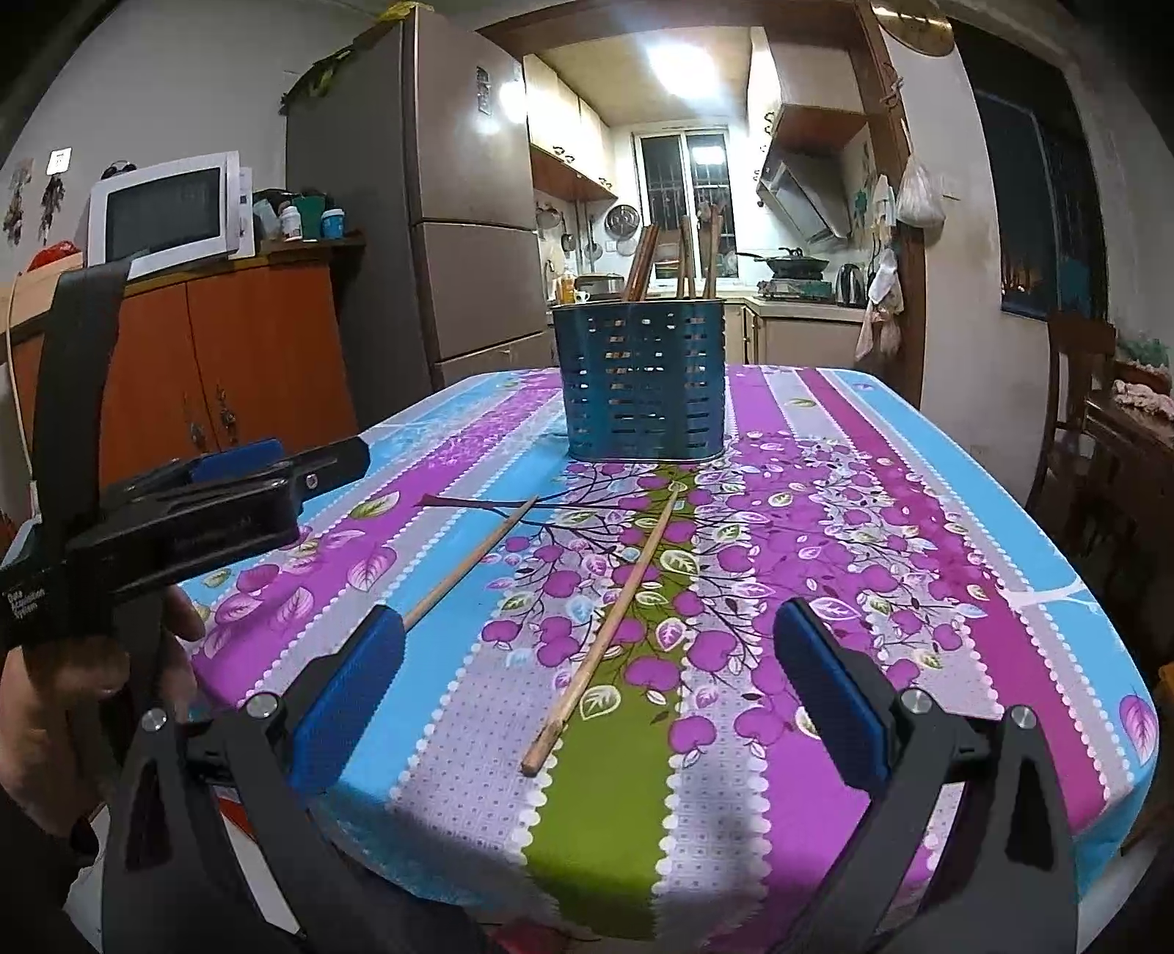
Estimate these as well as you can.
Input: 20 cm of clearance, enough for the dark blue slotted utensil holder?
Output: yep
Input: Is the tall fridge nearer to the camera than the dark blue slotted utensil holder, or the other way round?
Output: the dark blue slotted utensil holder
